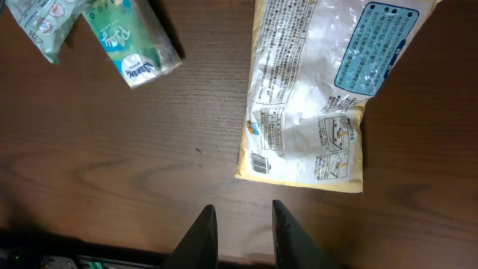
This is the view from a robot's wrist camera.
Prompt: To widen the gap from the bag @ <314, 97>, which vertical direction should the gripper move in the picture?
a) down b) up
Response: a)

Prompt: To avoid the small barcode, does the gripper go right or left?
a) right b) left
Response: b)

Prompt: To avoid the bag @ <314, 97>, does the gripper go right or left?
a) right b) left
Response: b)

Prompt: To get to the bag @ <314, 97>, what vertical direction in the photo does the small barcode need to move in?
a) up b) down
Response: a)

